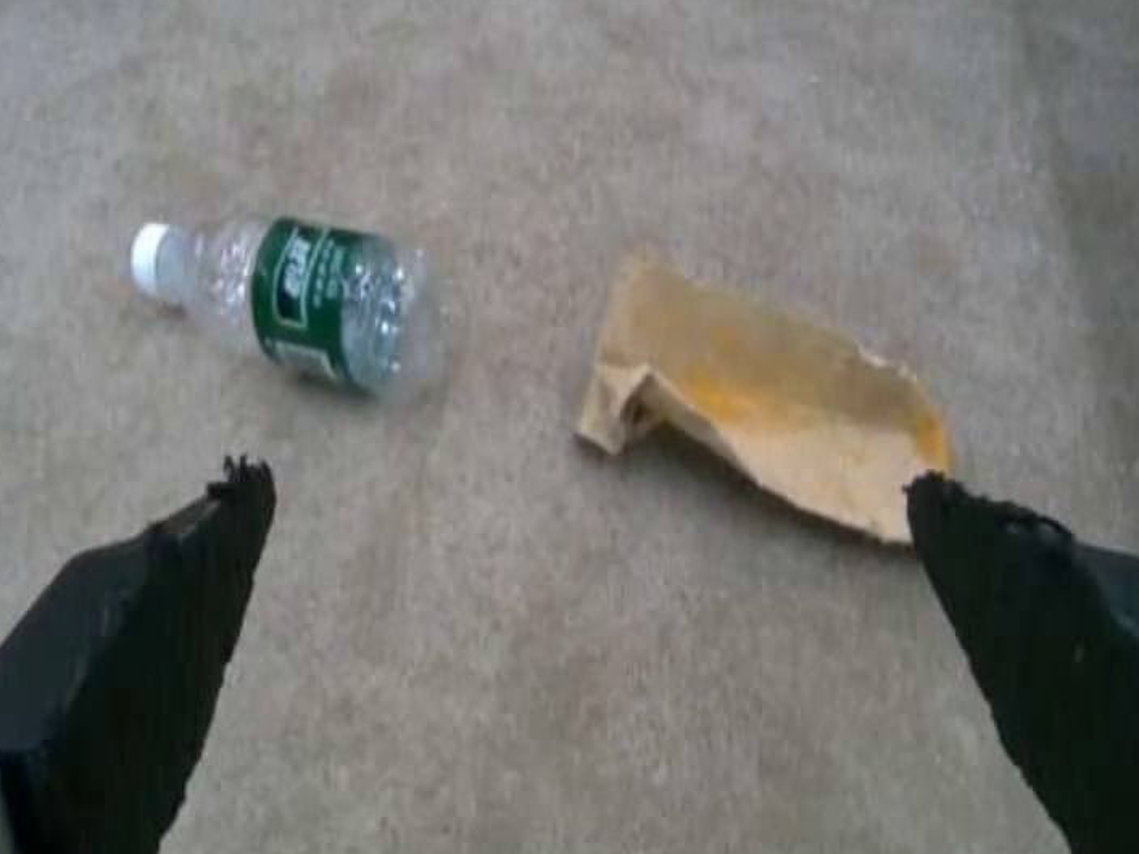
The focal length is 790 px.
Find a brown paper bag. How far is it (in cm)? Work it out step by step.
Pixel: (828, 424)
Edges: (597, 347), (949, 459)
Size in pixels = sqrt((949 - 597)^2 + (459 - 347)^2) = 369 px
Physical size: about 16.7 cm
Depth = focal length * physical size / size in pixels = 790 * 16.7 / 369 = 35.8 cm
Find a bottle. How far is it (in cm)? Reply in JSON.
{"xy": [323, 298], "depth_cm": 37.5}
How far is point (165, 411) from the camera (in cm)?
41.3
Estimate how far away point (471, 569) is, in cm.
36.9
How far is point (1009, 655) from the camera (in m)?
0.10
